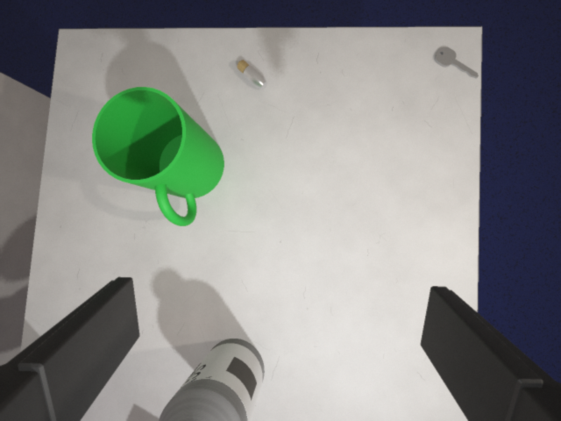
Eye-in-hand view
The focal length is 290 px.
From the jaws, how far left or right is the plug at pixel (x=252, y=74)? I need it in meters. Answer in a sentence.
Measured sideways from the fingers, the position of the plug at pixel (x=252, y=74) is 0.038 meters to the left.
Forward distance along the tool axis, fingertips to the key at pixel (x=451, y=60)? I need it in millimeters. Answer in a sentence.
Depth-wise, along the approach, the key at pixel (x=451, y=60) lies in front of the fingers by 282 millimeters.
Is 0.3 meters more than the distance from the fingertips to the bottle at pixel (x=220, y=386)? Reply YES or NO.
YES
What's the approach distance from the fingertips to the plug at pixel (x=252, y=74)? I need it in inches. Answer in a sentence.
The forward distance from the fingertips along the gripper's pointing direction to the plug at pixel (x=252, y=74) is 11.1 inches.
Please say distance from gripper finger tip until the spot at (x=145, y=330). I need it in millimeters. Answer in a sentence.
From the fingertips, the distance to the spot at (x=145, y=330) comes to 313 millimeters.
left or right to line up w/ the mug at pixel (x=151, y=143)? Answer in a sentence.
Measured against the claw, the mug at pixel (x=151, y=143) lies left.
